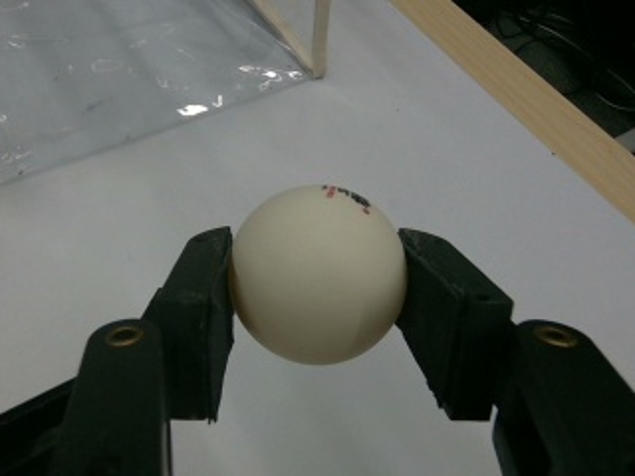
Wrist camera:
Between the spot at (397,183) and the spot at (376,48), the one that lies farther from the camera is the spot at (376,48).
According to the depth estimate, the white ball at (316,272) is 80 mm from the camera.
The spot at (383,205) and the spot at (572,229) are 129 mm apart.
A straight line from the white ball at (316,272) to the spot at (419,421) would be 165 mm long.
